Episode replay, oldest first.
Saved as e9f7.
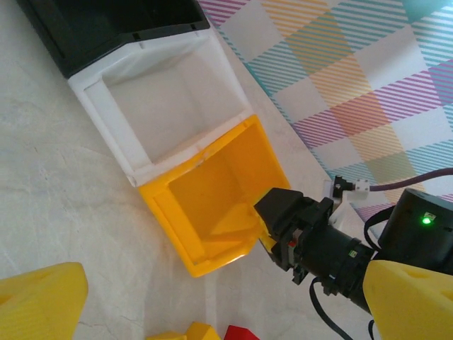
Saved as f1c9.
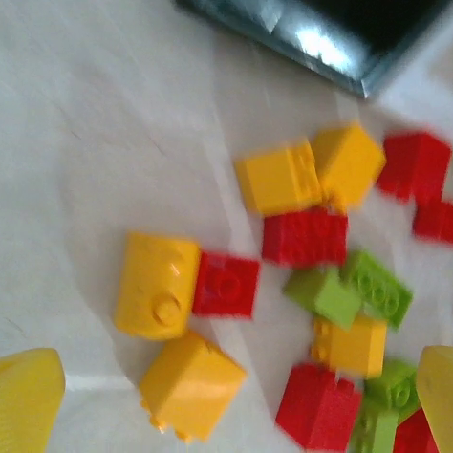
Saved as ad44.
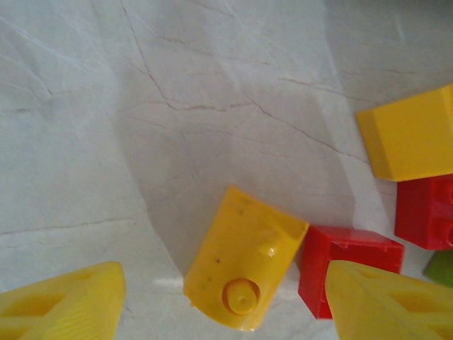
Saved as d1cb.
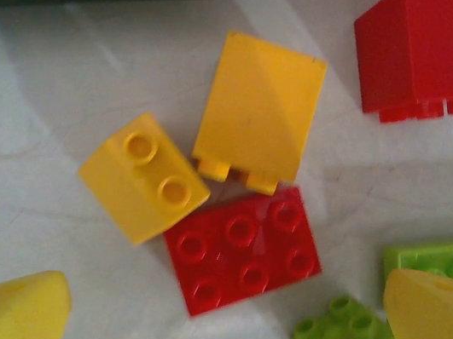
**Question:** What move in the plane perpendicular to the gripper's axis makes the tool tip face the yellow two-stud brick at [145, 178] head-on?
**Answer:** I'd say 2.4 centimeters to the left and 2.6 centimeters up.

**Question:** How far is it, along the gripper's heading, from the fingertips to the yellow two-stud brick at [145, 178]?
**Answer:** Roughly 1.7 centimeters ahead of the tips.

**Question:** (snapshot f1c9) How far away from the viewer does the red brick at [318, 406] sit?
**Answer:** It's about 21.1 centimeters away.

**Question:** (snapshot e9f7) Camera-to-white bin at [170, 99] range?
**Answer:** It's about 38.0 centimeters away.

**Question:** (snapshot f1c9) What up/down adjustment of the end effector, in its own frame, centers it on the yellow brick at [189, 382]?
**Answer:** That's 6.7 centimeters down, gripper frame.

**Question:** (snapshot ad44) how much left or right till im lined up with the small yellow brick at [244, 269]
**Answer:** About 0.7 centimeters to the right, I think.

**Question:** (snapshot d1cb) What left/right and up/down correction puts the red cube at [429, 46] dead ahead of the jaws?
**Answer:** Adjust 6.4 centimeters to the right and 5.9 centimeters up.

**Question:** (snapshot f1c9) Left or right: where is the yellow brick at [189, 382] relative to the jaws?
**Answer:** Left, judging by the image.

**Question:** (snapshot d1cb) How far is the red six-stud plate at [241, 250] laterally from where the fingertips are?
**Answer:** Probably 0.5 centimeters to the right.

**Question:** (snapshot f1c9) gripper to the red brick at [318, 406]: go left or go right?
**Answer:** right

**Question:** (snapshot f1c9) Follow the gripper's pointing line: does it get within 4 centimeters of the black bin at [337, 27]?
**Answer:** nope

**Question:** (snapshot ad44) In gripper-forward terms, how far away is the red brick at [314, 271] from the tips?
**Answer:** Approximately 1.4 centimeters.

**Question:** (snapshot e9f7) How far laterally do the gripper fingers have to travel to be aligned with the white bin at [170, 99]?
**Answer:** About 7.1 centimeters to the left.

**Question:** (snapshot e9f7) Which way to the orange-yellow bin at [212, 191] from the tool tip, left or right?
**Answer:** Left for the orange-yellow bin at [212, 191].

